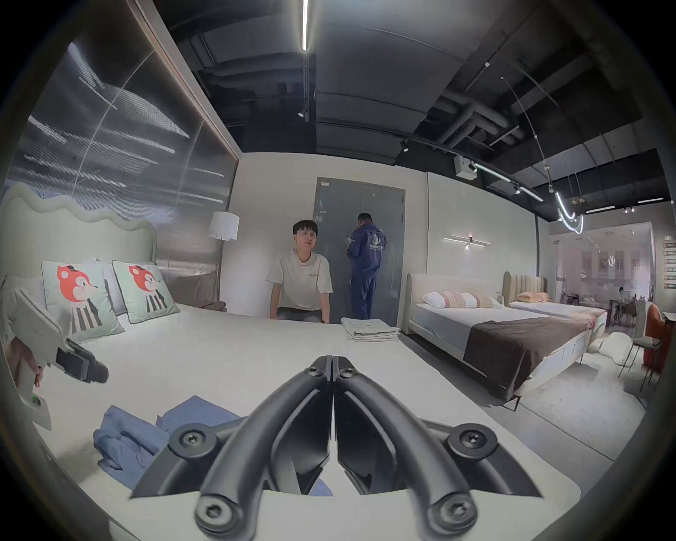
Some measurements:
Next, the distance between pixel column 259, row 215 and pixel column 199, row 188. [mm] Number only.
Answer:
1008
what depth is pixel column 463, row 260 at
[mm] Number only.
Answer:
3101
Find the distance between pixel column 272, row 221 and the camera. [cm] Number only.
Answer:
279.0
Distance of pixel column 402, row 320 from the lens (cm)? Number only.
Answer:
301.7
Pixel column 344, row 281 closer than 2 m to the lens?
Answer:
no
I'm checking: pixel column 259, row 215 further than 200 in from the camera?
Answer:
no
